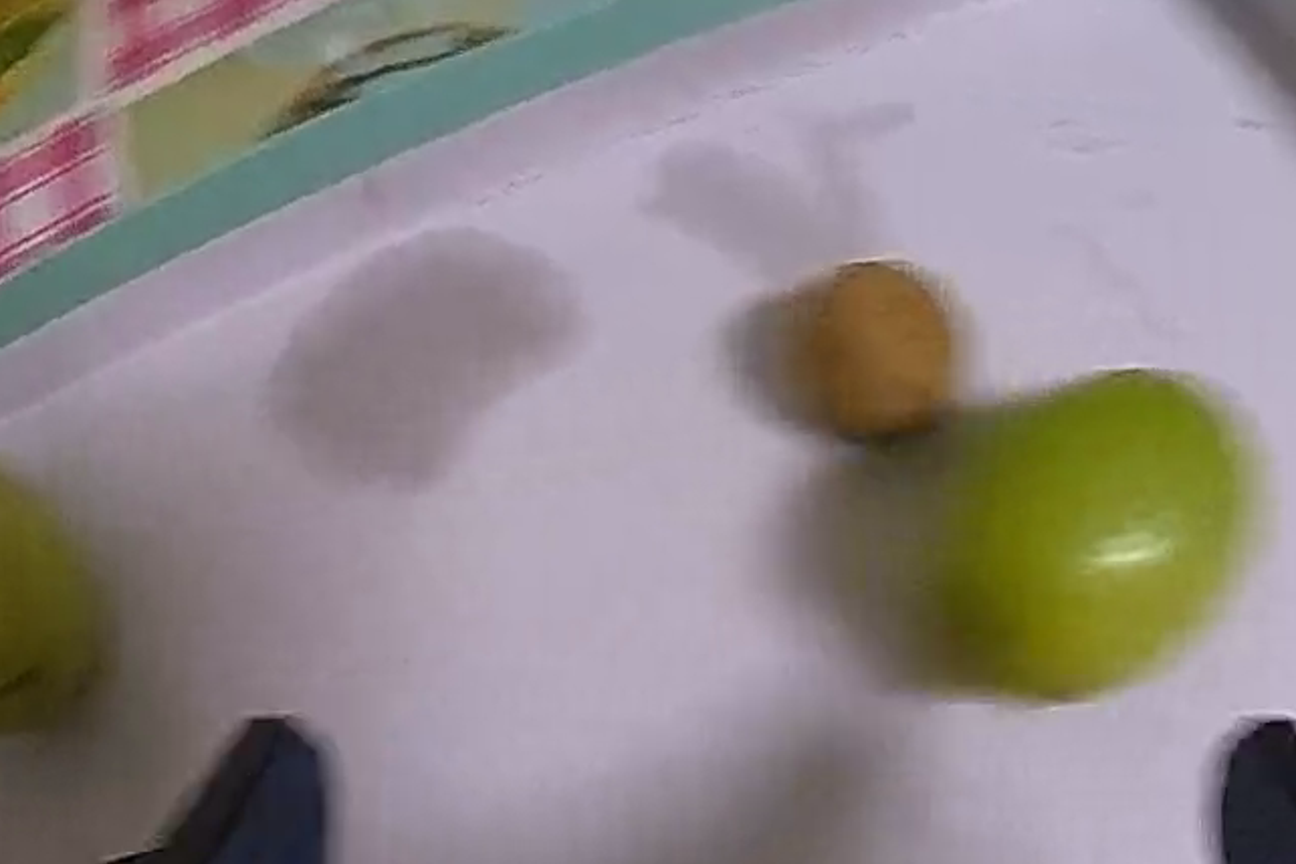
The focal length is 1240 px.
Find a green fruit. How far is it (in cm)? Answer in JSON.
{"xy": [1099, 509], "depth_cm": 14.7}
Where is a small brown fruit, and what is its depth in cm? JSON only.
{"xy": [875, 346], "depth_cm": 17.9}
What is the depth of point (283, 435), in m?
0.208
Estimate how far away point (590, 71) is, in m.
0.217
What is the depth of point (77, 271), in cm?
20.4
